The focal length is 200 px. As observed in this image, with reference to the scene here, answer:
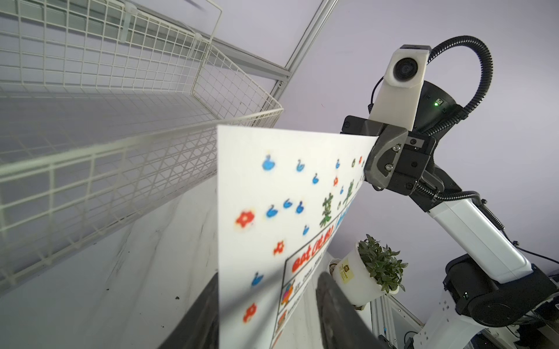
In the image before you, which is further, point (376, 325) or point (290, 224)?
point (376, 325)

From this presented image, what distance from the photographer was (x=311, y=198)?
92 mm

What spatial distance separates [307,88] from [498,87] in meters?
0.51

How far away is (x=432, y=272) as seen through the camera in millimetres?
720

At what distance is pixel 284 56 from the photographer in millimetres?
608

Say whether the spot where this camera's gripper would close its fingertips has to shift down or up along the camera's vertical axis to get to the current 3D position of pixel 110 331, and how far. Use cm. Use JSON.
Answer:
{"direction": "down", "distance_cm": 18.9}

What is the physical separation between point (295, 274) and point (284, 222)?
0.05 meters

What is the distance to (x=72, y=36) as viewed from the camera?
170mm

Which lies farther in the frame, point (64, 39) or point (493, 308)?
point (493, 308)

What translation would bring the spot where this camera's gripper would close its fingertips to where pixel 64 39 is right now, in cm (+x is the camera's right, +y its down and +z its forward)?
(-18.2, -15.8, 7.3)

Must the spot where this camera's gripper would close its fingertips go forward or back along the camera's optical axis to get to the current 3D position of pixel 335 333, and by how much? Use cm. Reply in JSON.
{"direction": "back", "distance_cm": 2.4}

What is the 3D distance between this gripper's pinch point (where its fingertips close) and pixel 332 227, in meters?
0.07

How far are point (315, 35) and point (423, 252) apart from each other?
0.81 meters

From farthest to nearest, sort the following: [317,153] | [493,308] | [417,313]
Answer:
[417,313]
[493,308]
[317,153]

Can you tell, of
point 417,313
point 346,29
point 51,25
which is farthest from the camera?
point 417,313

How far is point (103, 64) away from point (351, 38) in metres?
0.64

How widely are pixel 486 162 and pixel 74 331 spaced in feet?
3.26

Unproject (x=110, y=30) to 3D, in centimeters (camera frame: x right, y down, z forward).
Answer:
(-15.5, -12.5, 18.5)

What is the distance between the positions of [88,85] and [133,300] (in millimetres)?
343

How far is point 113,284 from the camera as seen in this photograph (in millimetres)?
353

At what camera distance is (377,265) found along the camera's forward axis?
568 millimetres

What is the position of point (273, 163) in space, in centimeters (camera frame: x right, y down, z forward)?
(-0.1, -0.2, 5.8)

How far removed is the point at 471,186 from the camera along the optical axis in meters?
0.60

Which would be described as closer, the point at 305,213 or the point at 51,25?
the point at 305,213

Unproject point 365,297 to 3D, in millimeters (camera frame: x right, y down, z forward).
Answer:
(280, 366, 607)

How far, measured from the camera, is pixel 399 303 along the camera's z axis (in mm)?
804

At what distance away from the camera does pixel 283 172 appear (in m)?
0.07
